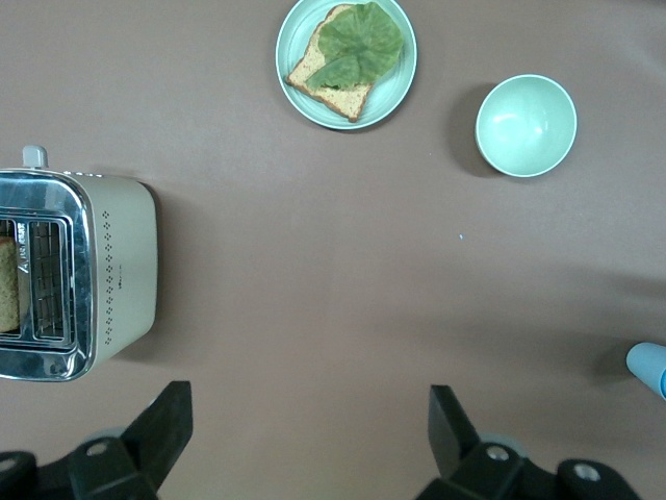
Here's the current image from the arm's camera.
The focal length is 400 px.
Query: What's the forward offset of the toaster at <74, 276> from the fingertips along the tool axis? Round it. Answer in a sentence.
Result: The remaining forward travel before the fingers are even with the toaster at <74, 276> is 0.30 m.
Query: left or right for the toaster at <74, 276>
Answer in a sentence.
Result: To grasp the toaster at <74, 276>, the jaws have to slide left.
